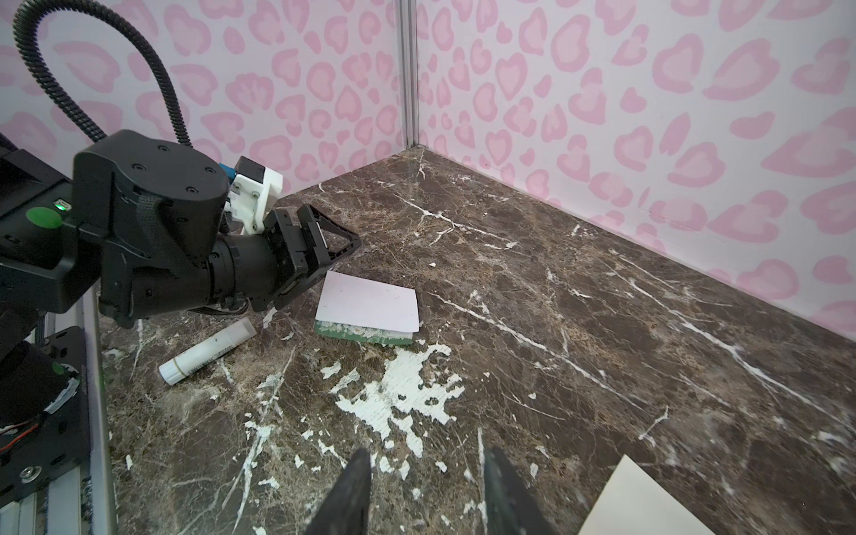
Tell me how to nudge the arm so it's aiming right at the cream envelope seen at (643, 500).
0.190 m right; 0.196 m down.
How far is the letter seen at (368, 303) displaced sideways from the gripper fingers?
0.070 m left.
please estimate depth for the cream envelope seen at (643, 500)
0.258 m.
In gripper-forward terms, how far away is the letter seen at (368, 303) from the tips?
0.266 m.
